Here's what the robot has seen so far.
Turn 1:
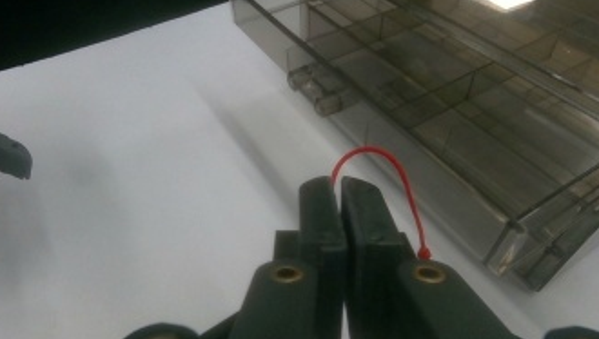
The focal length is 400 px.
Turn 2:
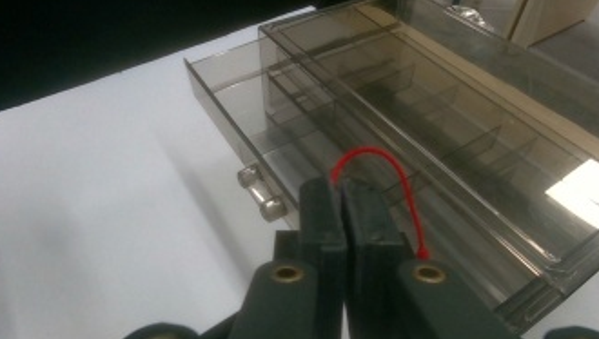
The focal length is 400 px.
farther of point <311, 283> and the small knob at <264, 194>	small knob at <264, 194>
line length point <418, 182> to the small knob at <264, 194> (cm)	7.9
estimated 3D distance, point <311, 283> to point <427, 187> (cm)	14.5
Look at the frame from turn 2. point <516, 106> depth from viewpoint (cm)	26.3
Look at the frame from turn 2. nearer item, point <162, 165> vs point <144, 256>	point <144, 256>
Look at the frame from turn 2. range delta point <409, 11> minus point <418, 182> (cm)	11.2
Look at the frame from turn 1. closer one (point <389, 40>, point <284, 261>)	point <284, 261>
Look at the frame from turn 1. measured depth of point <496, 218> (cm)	12.6
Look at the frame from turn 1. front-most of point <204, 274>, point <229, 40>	point <204, 274>
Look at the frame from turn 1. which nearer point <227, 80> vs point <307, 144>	point <307, 144>
